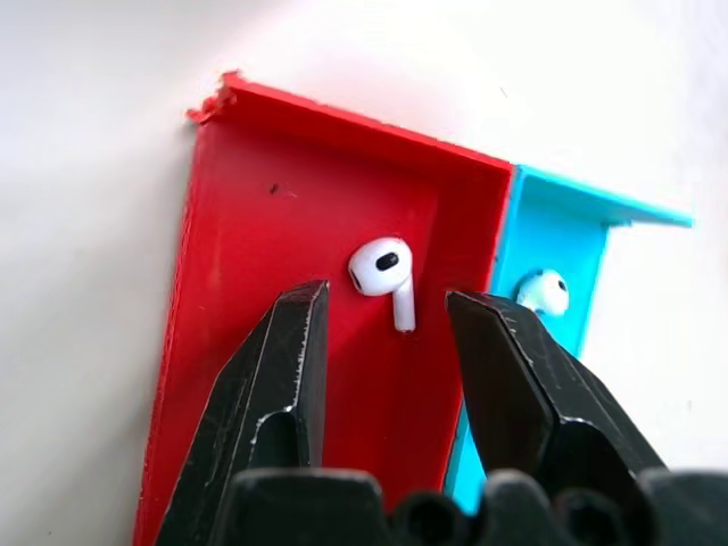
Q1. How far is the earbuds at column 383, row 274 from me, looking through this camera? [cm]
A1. Somewhere near 13.1 centimeters.

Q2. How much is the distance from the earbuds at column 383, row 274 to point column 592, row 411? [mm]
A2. approx 75 millimeters

